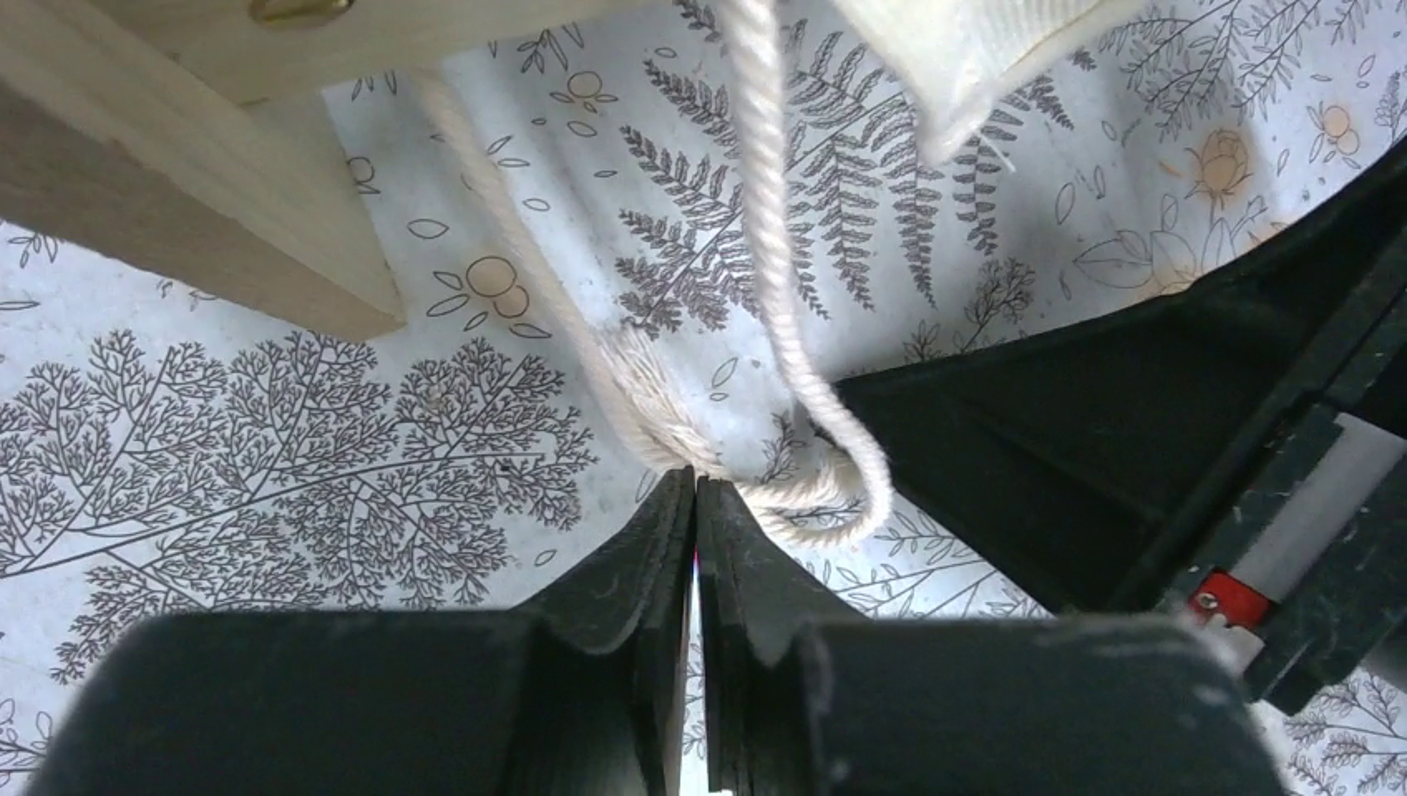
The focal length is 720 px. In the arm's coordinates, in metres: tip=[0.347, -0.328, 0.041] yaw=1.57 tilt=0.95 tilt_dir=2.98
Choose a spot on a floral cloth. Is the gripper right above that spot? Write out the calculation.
Floral cloth: pixel (256, 465)
Spot straight below the gripper: (674, 487)
Gap right in the image ≈ -0.094 m
Gap up in the image ≈ 0.005 m
Image right, in the arm's axes = (cos(yaw), sin(yaw)) = (cos(1.57), sin(1.57)) = (0.001, 1.000)
Image up, in the arm's axes = (-sin(yaw), cos(yaw)) = (-1.000, 0.001)
Move = gap right × image right + gap up × image up = -0.094 × (0.001, 1.000) + 0.005 × (-1.000, 0.001) = (-0.005, -0.094) m
Target = tip + move = (0.347, -0.328) + (-0.005, -0.094) = (0.342, -0.422) m
Distance to move = √((-0.005)² + (-0.094)²) = 0.094 m
Lined up (within 0.02 m)? 0.094 ≥ 0.02, so no
